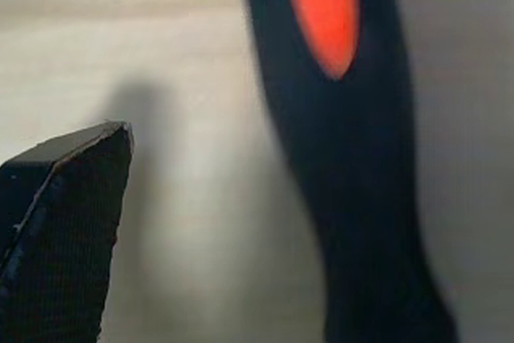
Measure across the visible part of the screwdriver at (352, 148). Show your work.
Real size ~ 2.0 cm
Edges: (287, 163), (413, 136)
Size in pixels = sqrt((413 - 287)**2 + (163 - 136)**2) = 129 px
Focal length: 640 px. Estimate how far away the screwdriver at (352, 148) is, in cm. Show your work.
Depth = focal length * real size / size in pixels = 640 * 2.0 / 129 = 9.9 cm
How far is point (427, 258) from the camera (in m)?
0.096
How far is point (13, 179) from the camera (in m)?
0.072
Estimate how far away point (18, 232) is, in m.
0.065
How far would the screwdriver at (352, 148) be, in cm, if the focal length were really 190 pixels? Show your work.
Depth = focal length * real size / size in pixels = 190 * 2.0 / 129 = 2.9 cm
